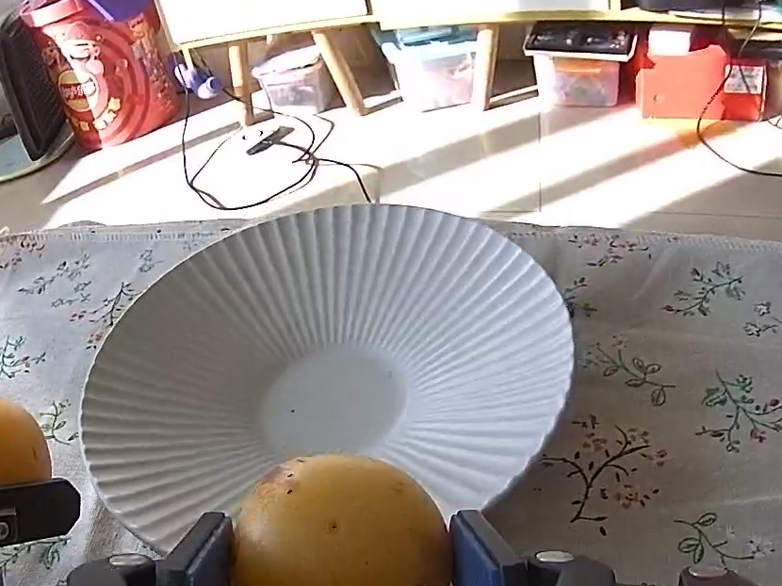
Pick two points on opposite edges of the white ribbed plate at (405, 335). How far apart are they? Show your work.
Real size ≈ 20.0 cm
Edges: (84, 398), (572, 338)
Size in the image = sqrt((572 - 84)^2 + (398 - 338)^2) = 492 px
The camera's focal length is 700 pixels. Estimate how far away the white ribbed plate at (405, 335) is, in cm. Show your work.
Distance = focal length * real size / size in the image = 700 * 20.0 / 492 = 28.5 cm
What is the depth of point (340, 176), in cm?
104.9
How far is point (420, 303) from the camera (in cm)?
31.6
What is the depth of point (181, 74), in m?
1.24
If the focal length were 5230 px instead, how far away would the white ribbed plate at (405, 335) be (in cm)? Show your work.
Distance = focal length * real size / size in the image = 5230 * 20.0 / 492 = 212.6 cm
